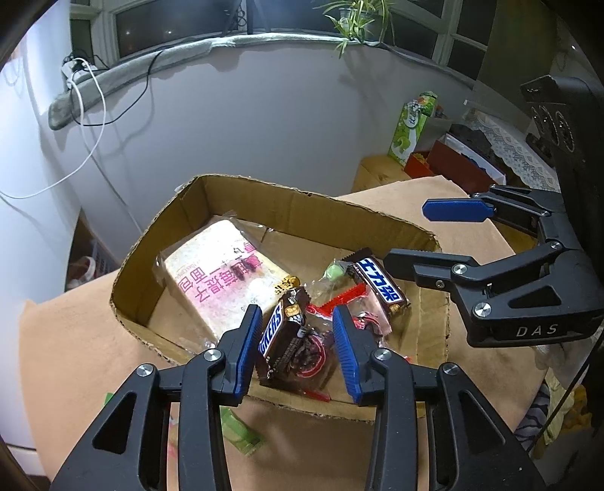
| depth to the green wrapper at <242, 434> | 0.142 meters |
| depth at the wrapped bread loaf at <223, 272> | 0.181 meters |
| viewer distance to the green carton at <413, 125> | 0.675 meters |
